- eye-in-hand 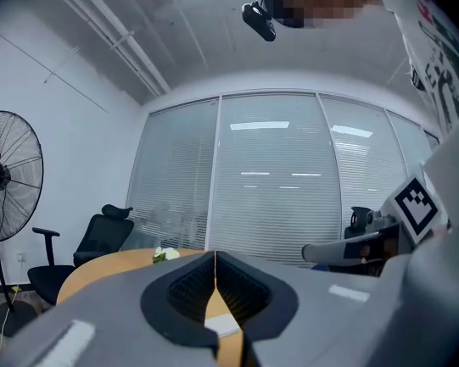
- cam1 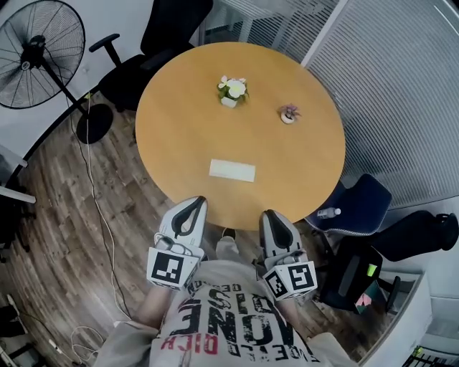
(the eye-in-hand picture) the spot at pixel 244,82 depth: 54.6 inches.
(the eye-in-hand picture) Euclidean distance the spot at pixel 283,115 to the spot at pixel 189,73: 65.0 inches.
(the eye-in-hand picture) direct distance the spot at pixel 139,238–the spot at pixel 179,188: 28.5 inches.
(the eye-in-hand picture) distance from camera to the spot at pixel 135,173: 52.3 inches.
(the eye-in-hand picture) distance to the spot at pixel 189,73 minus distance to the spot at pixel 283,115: 17.6 inches.
